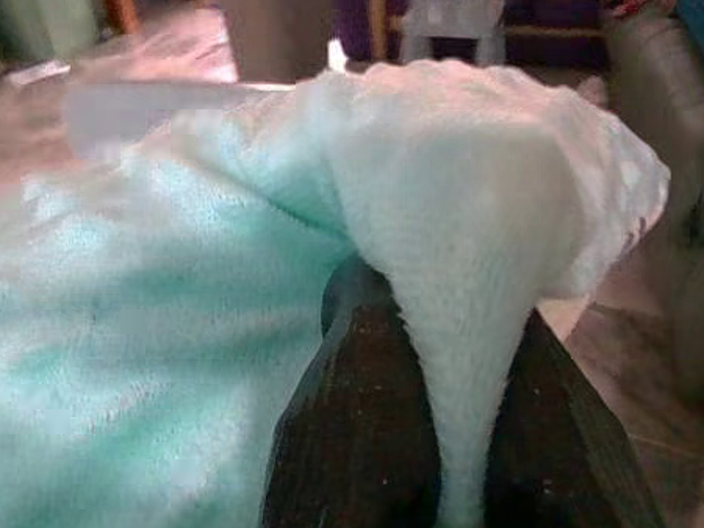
depth from camera for the pillow @ (x=107, y=375)
Options: 264 mm | 98 mm | 161 mm
Answer: 98 mm
Give me the direct distance from the pillow @ (x=107, y=375) to pixel (x=171, y=285). Measure in mm. No need to be exact.
Answer: 17 mm
What depth would a depth sensor at the camera report for pixel (x=154, y=160)?
Options: 363 mm | 124 mm | 212 mm | 620 mm
Answer: 124 mm
